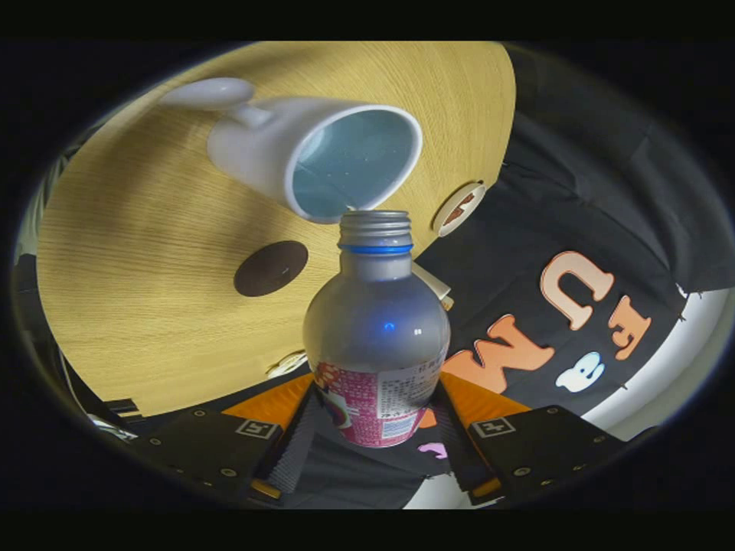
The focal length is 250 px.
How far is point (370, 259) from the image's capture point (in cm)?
9.4

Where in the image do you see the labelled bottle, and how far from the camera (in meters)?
(374,337), 0.090 meters

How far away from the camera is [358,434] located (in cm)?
11.4

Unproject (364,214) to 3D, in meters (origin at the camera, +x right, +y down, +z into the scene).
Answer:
(-0.001, -0.027, 0.092)

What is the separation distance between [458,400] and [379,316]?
0.218ft

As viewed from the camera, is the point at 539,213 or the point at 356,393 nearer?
the point at 356,393

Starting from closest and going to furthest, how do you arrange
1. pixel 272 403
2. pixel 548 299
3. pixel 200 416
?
pixel 200 416, pixel 272 403, pixel 548 299

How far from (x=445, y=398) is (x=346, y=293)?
0.262 ft

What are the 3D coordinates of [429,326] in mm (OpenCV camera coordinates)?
(25, 24, 96)

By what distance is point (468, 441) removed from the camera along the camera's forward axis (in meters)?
0.064

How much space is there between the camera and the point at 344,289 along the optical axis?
9.9 cm

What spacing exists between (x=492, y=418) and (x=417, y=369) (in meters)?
0.043

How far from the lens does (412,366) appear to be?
0.092 metres

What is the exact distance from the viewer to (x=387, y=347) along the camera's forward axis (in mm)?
89

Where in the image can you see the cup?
[318,157]

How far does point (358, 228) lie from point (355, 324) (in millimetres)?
42

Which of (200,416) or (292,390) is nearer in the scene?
(200,416)

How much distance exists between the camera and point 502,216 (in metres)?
0.718

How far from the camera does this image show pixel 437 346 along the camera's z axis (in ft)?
0.321
